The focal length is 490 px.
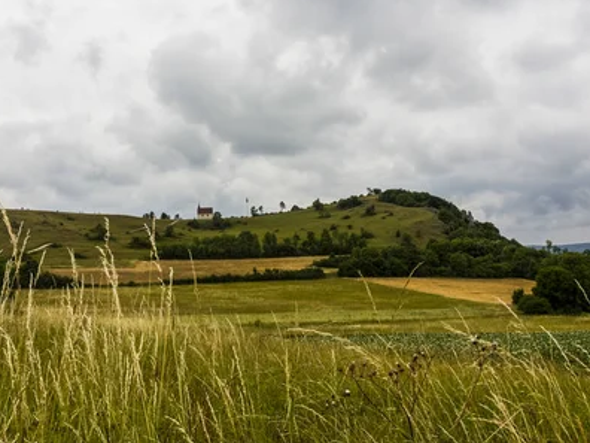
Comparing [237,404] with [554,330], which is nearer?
[237,404]

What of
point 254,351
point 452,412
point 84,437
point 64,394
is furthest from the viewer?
point 254,351

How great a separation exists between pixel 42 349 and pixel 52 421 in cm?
471

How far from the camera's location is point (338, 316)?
67466 mm

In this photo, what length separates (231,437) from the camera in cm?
389

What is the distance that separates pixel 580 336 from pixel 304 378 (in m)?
49.0

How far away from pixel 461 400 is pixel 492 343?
2049 mm

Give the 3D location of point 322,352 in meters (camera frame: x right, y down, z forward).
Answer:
(0.48, 2.37, 8.89)

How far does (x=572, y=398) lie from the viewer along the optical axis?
6625mm

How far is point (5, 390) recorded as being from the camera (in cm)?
459

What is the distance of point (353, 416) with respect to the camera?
4228mm

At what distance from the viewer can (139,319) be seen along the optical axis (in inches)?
224

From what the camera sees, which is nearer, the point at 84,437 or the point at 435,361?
the point at 84,437

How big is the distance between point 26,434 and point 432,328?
223 feet

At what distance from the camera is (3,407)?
164 inches

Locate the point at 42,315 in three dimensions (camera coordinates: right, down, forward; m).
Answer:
(-4.72, 1.76, 8.95)

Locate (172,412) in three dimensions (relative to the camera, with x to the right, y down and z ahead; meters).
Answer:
(-1.03, 1.60, 4.07)

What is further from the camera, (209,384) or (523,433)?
(209,384)

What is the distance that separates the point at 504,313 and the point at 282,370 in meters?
70.1

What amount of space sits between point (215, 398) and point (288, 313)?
209 feet

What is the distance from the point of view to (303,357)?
751cm

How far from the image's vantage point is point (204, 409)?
15.0 ft

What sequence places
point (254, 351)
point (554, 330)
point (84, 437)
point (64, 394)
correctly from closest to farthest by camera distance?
point (84, 437)
point (64, 394)
point (254, 351)
point (554, 330)
